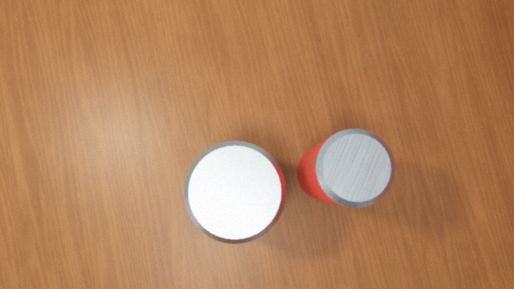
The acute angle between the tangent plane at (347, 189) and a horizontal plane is 0 degrees.
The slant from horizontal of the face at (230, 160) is 0 degrees.
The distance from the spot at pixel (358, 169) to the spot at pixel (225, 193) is 9.4 centimeters.
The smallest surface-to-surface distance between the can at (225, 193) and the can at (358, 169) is 2.0 centimeters.
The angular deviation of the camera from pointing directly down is 6 degrees.
